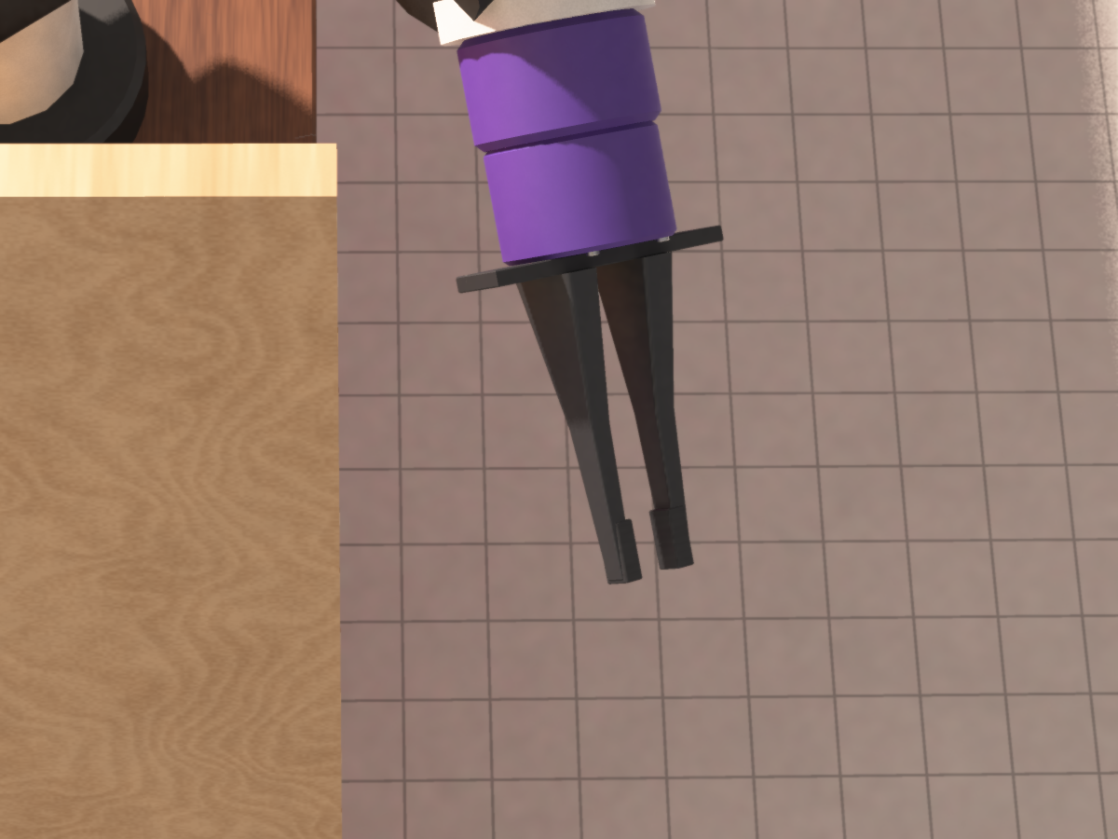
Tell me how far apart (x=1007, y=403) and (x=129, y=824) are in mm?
997

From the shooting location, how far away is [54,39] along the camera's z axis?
1.655m

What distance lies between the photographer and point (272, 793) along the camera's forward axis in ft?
5.430

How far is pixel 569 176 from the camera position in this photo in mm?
1336

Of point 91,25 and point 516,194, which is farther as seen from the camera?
point 91,25

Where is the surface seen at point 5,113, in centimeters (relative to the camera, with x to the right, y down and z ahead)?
(-24.7, -13.7, 167.8)

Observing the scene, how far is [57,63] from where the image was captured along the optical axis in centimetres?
167.2

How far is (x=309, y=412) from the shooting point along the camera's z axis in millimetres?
1345

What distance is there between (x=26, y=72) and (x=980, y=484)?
3.291ft

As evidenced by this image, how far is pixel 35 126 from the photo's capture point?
168.6 cm

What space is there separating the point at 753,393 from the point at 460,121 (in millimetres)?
289

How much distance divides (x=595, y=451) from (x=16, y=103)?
0.435 m

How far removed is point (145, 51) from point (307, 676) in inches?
13.02

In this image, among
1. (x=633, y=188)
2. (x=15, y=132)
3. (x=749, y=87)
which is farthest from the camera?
(x=749, y=87)

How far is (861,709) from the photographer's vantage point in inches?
95.07

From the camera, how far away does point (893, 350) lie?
2.541m

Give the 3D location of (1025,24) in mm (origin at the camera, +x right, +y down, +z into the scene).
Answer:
(331, -280, 2672)

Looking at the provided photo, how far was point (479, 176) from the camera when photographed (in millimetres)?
2591

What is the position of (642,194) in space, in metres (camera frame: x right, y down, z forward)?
(0.030, -0.080, 1.344)

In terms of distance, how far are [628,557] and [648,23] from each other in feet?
4.385

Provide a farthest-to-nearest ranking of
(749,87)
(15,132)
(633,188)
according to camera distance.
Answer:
(749,87)
(15,132)
(633,188)
